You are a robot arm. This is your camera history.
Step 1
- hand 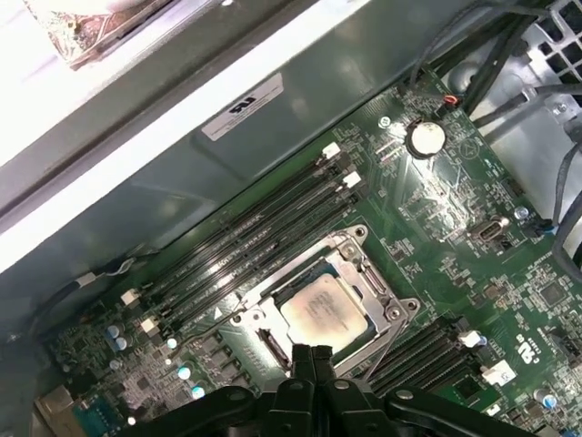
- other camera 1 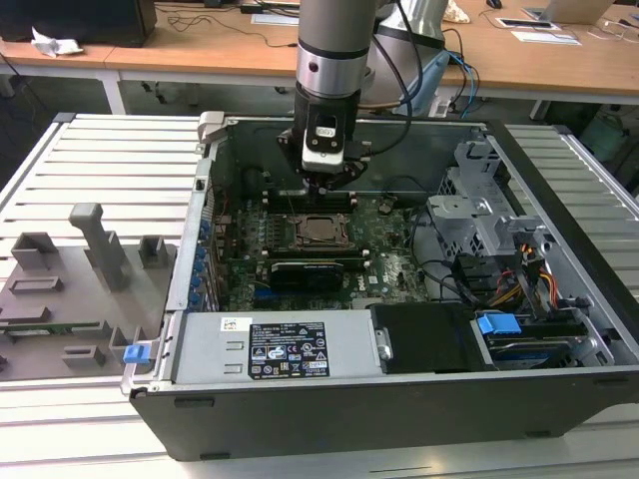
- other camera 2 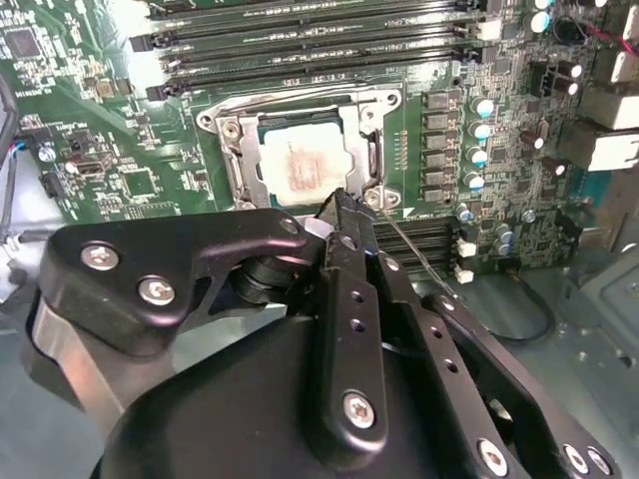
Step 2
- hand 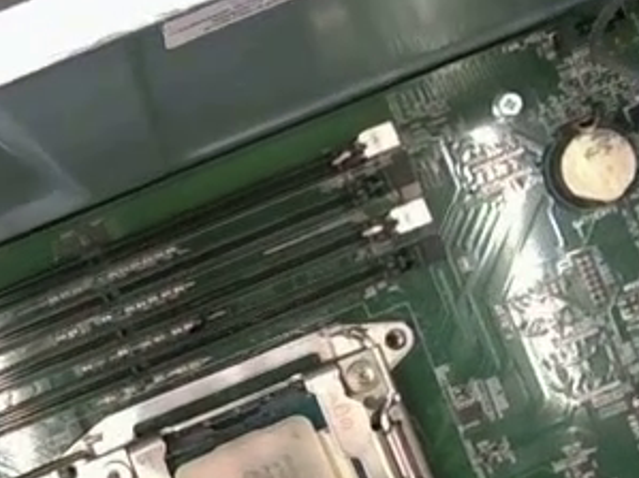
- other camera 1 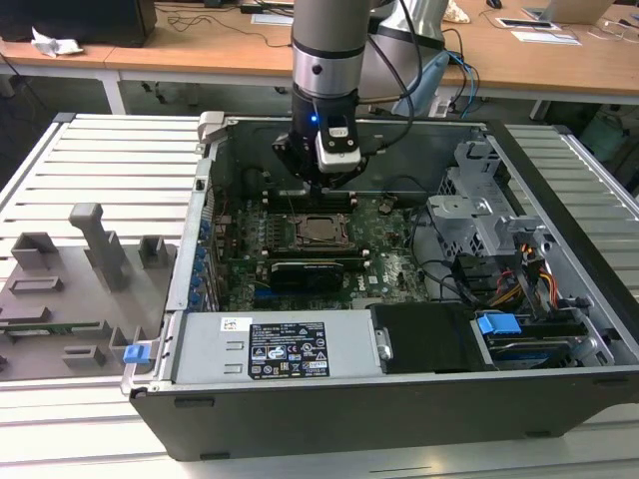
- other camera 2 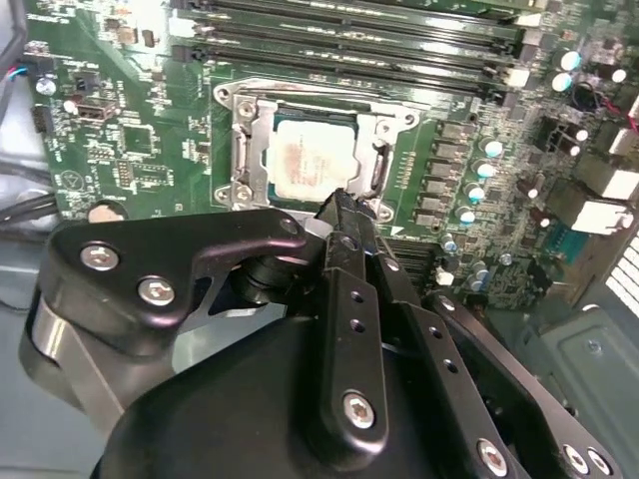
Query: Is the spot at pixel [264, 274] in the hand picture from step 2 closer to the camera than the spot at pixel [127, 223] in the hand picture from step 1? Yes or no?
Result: No.
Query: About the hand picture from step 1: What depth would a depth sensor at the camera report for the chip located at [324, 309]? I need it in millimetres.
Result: Approximately 216 mm.
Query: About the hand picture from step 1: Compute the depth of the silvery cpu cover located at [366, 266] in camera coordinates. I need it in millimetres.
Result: Approximately 218 mm.
